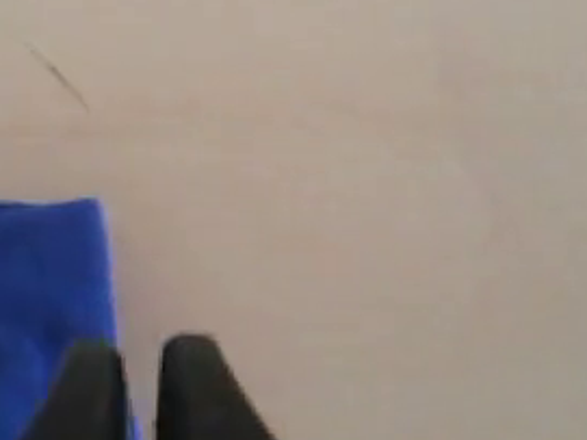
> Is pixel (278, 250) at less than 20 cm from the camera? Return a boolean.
false
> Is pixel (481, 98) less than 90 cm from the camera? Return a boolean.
true
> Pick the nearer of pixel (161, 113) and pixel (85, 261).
pixel (85, 261)
